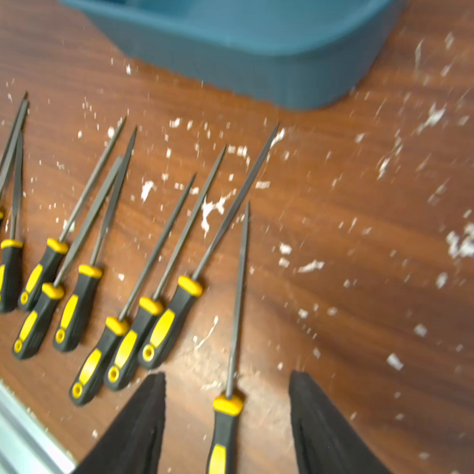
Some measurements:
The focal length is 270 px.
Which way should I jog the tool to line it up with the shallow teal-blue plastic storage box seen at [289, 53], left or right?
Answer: right
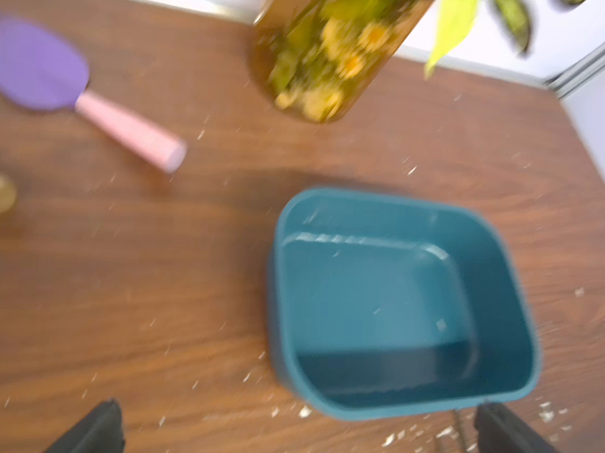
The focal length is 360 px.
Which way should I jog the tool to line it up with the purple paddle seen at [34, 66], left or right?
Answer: left
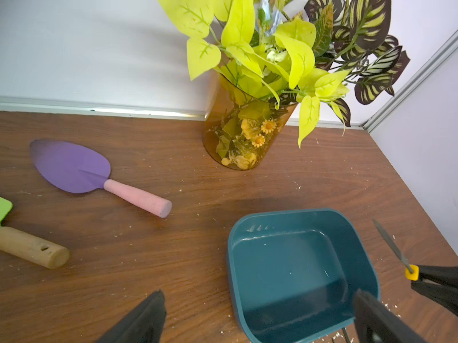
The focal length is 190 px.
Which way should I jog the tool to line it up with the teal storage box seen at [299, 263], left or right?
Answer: right
